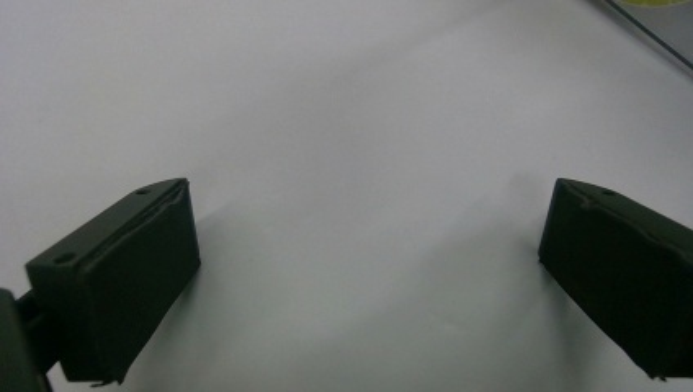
estimated depth of point (479,369) = 8.7 cm
Euclidean the box near (652,25)–point (295,185) = 14.1 cm
Distance (point (214,105), point (66,115)) = 4.8 cm
the box near (652,25) observed depth = 12.7 cm
point (66,115) observed depth = 11.4 cm
